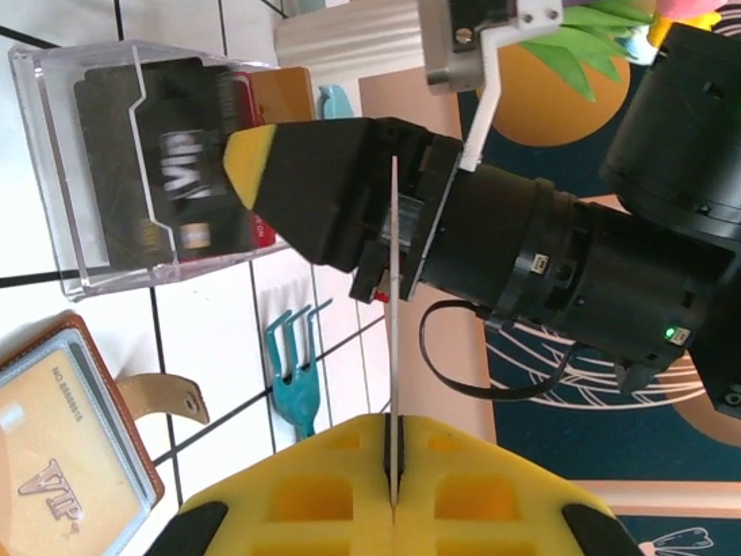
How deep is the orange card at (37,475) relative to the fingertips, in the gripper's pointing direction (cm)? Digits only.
6.7
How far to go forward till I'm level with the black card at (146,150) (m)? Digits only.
0.164
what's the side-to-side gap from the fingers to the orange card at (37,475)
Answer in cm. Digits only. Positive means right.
-13.0
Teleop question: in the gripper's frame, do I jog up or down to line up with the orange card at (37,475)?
down
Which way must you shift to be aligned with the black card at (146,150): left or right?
left
